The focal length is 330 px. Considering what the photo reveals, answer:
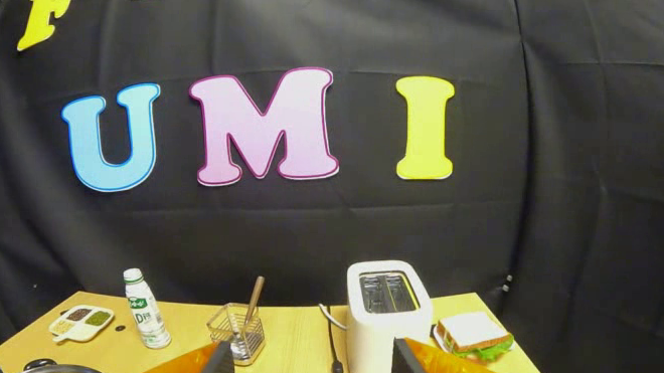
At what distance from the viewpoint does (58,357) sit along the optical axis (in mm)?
414

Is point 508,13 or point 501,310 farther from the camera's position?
point 501,310

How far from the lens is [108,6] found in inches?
25.66

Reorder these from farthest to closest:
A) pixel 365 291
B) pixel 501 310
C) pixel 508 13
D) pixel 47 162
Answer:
pixel 501 310 > pixel 508 13 > pixel 47 162 > pixel 365 291

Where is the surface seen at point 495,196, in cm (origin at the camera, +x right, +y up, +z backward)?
(49.1, -2.8, -88.8)

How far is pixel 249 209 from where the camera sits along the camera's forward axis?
820mm

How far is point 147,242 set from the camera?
798mm

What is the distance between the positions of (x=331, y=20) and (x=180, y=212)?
0.711m

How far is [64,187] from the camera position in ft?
2.402

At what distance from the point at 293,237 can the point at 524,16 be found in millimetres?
1114

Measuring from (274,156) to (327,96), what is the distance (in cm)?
22.1

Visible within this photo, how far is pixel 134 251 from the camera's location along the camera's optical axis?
2.610 feet

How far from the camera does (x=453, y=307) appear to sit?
0.664 meters

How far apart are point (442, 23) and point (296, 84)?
1.590 feet

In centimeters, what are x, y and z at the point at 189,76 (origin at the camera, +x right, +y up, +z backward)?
(-36.3, 32.9, -74.4)

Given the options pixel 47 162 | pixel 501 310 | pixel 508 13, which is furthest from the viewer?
pixel 501 310

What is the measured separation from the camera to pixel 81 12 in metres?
0.632

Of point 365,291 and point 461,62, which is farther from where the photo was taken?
point 461,62

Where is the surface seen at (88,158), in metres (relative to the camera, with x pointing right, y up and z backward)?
(-0.683, 0.102, -0.725)

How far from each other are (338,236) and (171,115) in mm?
576

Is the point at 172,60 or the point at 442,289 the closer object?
the point at 172,60

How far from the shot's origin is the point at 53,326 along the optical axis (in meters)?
0.505

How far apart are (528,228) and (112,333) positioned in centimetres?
120.9
